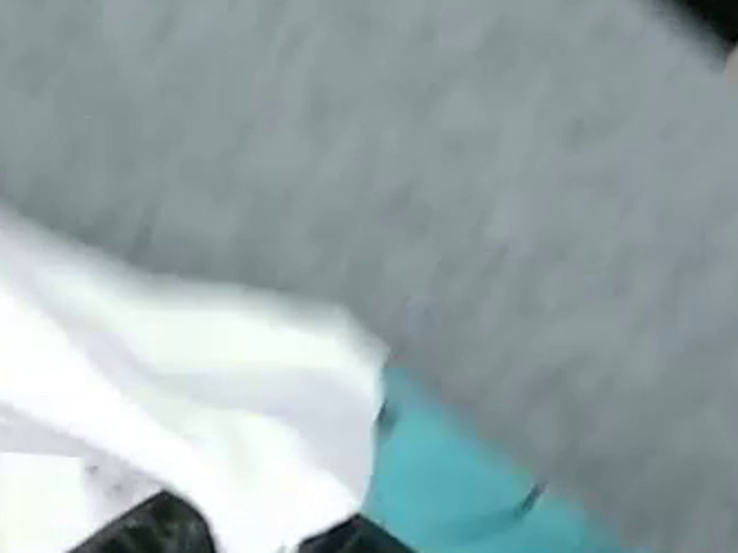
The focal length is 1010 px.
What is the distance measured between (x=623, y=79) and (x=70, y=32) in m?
0.183

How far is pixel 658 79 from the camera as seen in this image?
36.0 cm

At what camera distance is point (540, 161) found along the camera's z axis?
0.338 metres

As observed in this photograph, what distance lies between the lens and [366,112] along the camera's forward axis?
321 mm

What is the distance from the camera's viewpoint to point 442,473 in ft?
0.933

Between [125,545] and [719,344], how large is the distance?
277 mm

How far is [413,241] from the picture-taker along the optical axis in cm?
31.8

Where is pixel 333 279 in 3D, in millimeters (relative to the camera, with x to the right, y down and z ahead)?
(-11, 1, 306)

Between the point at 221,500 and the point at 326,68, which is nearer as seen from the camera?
the point at 221,500

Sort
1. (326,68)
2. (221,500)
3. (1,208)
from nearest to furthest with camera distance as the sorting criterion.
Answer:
(221,500) → (1,208) → (326,68)

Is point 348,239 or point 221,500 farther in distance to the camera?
point 348,239

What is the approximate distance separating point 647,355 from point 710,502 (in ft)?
0.172

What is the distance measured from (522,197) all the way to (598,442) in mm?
83

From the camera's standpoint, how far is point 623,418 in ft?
1.081

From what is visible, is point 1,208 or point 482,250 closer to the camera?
point 1,208

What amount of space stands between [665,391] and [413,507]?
10.5 cm

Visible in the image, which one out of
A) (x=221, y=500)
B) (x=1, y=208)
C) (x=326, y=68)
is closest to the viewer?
(x=221, y=500)

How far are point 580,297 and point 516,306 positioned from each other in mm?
24

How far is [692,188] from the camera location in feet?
1.167

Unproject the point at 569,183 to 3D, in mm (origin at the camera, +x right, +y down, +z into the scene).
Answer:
(66, -30, 340)

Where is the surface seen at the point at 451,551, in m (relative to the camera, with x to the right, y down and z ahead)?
(0.023, 0.077, 0.281)

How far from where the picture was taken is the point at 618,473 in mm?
325

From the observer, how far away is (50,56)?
0.956 feet
